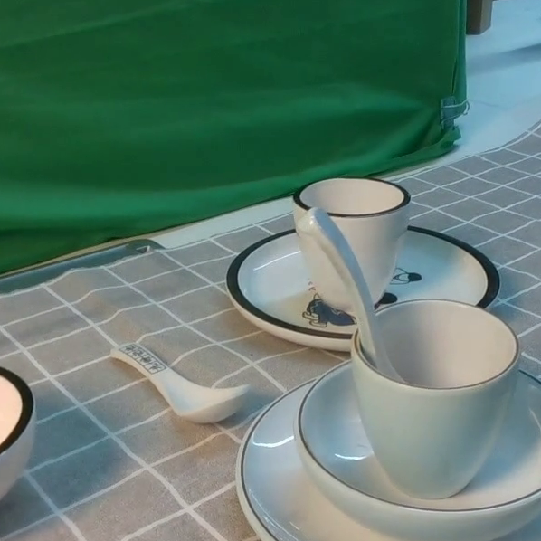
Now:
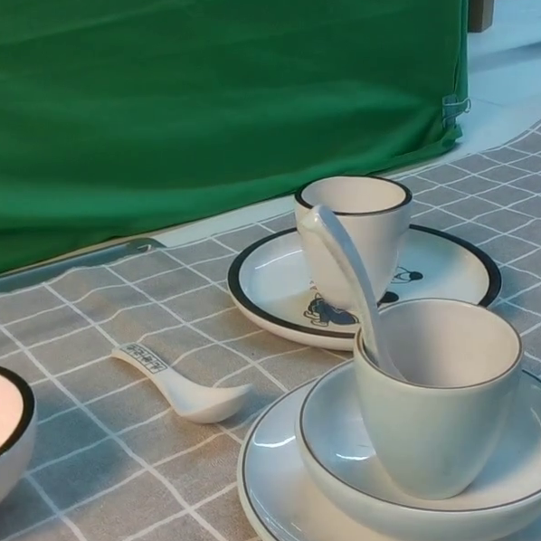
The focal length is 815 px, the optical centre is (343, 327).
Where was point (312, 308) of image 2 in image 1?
[311, 309]
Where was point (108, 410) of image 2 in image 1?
[106, 410]
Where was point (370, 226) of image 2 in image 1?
[368, 228]
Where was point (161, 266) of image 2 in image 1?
[160, 267]
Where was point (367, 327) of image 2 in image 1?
[364, 328]
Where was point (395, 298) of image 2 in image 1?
[394, 299]
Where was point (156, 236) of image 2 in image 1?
[155, 237]
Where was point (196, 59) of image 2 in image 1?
[195, 60]
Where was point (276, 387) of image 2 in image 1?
[275, 388]
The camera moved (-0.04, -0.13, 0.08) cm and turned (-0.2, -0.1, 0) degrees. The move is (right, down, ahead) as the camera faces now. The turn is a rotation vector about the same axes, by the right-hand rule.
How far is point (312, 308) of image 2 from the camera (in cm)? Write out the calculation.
In image 1: (311, 309)
Lens distortion: small
Without the rotation = (311, 309) rotated by (0.2, 0.1, 0) degrees = (312, 306)
Disparity in y = 306 - 308 = -2 px, too small to triangulate
Estimated depth: about 56.4 cm
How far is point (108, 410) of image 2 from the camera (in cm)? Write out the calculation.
In image 1: (106, 410)
Lens distortion: small
Without the rotation = (106, 410) rotated by (0.2, 0.1, 0) degrees = (108, 407)
Disparity in y = 407 - 410 = -3 px, too small to triangulate
Estimated depth: about 47.0 cm
